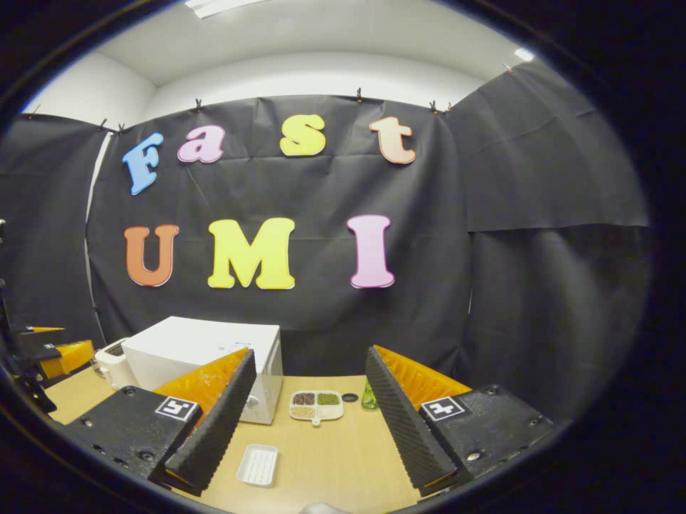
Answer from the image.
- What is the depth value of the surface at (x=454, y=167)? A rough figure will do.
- about 35 inches
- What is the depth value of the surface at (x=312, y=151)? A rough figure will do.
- about 34 inches
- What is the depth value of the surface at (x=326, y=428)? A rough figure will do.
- about 17 inches
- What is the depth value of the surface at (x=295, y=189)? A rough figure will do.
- about 34 inches
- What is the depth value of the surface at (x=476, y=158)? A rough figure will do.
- about 30 inches
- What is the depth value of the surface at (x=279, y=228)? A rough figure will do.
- about 34 inches
